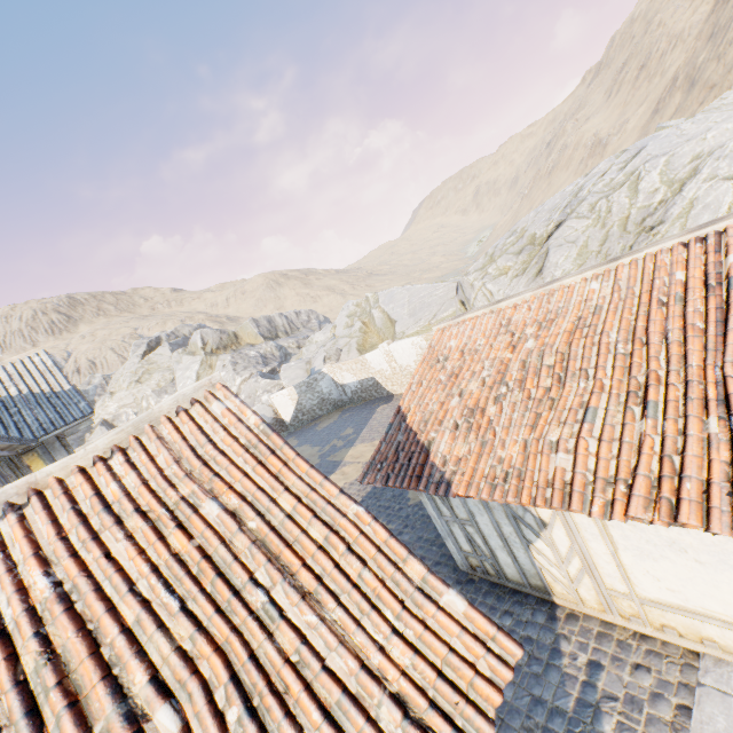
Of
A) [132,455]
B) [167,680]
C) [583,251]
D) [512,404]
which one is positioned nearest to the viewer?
[167,680]

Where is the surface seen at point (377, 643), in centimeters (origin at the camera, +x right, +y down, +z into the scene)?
(9, 219, 290)

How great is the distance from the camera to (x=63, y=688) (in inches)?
100

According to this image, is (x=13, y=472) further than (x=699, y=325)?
Yes

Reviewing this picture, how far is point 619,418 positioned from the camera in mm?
4148

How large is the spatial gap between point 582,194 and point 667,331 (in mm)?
15286

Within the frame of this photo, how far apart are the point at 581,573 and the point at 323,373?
22309mm

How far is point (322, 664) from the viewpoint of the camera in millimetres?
2736

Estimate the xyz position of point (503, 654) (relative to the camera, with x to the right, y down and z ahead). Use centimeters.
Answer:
(108, 227, 289)

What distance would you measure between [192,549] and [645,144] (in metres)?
21.7

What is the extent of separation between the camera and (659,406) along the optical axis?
388 cm

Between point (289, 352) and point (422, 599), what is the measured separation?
140 ft

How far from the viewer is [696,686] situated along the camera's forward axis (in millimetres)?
4395

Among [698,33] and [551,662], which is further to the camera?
[698,33]

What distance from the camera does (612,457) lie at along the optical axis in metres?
3.91

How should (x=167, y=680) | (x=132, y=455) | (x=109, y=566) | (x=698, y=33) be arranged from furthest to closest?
1. (x=698, y=33)
2. (x=132, y=455)
3. (x=109, y=566)
4. (x=167, y=680)

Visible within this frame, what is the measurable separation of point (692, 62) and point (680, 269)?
63.2 metres

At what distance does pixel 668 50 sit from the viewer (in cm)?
5659

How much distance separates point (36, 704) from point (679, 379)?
6.19 meters

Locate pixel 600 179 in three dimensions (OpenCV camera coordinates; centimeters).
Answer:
(1044, -835, 1634)

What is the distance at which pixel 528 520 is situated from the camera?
570cm

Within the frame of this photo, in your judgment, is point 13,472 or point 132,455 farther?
point 13,472

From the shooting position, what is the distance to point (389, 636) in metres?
2.92
